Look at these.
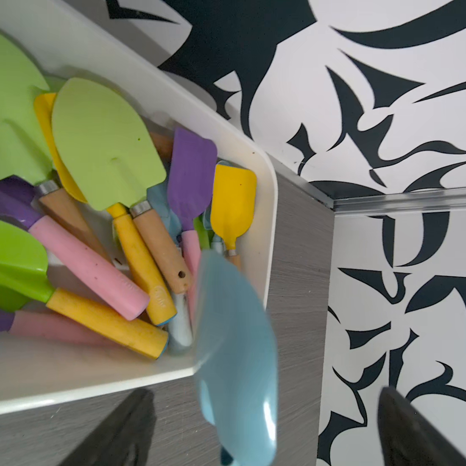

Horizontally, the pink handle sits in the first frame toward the left.
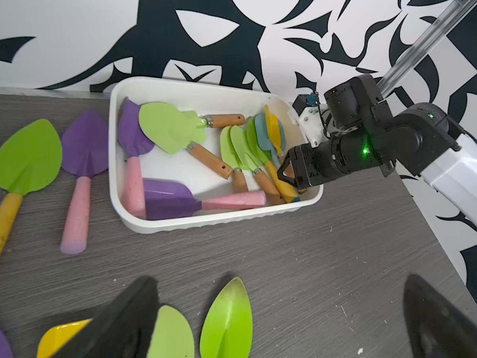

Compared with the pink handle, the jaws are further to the right in the image.
